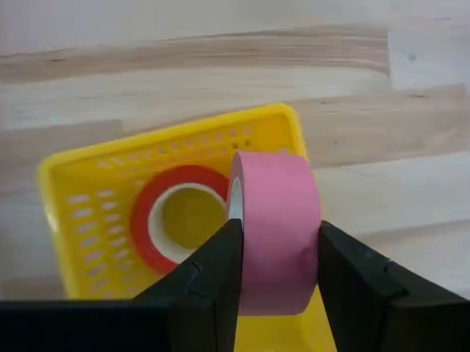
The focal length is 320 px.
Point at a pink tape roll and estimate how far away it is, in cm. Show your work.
Pixel: (273, 194)
Endpoints: (274, 154), (274, 314)
Apparent span = 314 - 154 = 160 px
Physical span ≈ 5.4 cm
Distance from the camera = focal length · physical span / apparent span = 320 · 5.4 / 160 = 10.8 cm
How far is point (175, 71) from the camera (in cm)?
19.4
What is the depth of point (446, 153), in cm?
20.6
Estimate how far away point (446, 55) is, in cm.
20.3
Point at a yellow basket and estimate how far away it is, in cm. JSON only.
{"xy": [95, 176], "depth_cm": 15.9}
